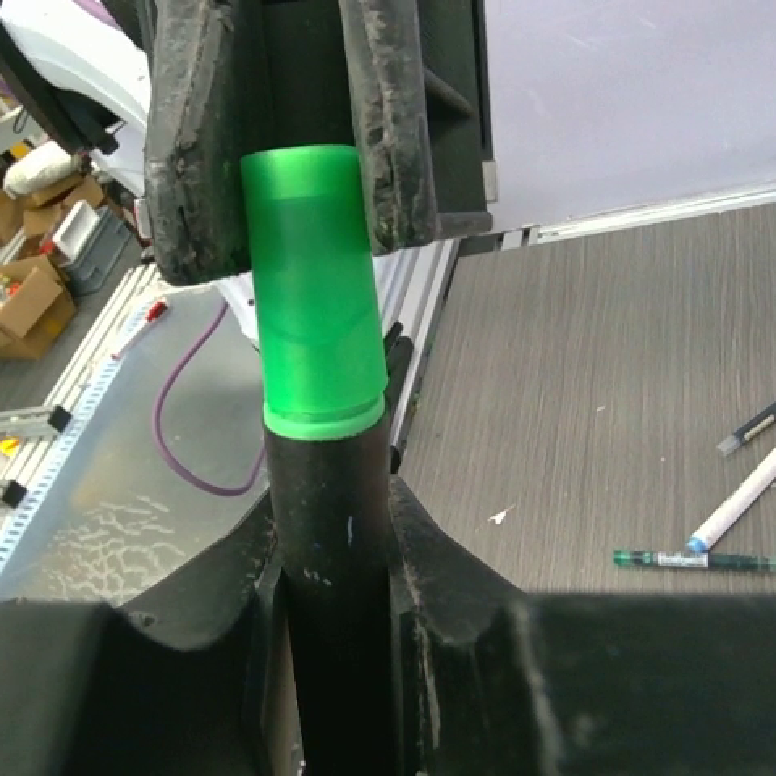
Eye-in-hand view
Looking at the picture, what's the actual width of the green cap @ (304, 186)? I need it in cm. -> 1.4
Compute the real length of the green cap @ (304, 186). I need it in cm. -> 3.4
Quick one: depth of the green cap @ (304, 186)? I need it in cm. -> 7.8
